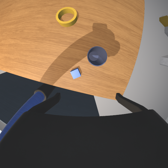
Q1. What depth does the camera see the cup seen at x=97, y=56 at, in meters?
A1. 0.370 m.

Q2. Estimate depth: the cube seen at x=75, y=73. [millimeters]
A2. 362 mm.

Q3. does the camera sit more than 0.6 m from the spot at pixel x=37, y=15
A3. No.

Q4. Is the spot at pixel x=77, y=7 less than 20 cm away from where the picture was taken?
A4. No.

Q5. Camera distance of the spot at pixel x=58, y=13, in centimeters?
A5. 24.9 cm.

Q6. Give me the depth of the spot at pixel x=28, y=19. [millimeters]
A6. 273 mm.

